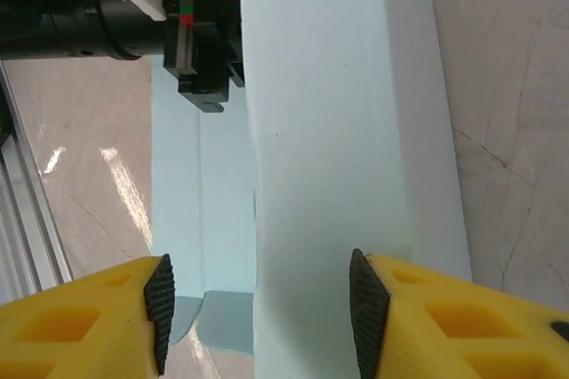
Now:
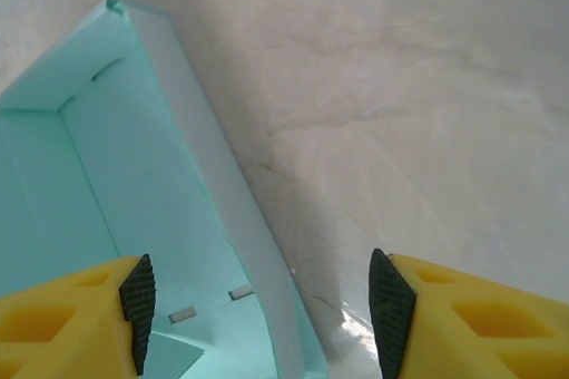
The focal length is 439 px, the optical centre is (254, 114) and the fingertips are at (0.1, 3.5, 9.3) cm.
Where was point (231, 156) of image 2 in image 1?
[450, 136]
